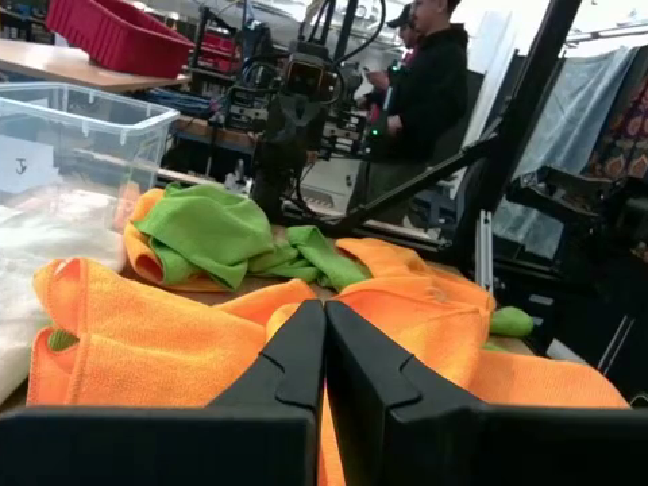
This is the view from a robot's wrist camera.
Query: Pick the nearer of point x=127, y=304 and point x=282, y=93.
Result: Closer: point x=127, y=304
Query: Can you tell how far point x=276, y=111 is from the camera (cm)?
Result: It's roughly 55.0 centimeters from the lens.
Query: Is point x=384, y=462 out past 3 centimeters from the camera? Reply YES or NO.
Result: YES
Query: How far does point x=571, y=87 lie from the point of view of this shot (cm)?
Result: That's 303.1 centimeters.
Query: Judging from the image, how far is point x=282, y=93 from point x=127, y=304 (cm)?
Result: Best guess: 37.1 centimeters.
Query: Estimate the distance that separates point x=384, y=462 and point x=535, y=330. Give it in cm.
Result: Roughly 91.2 centimeters.
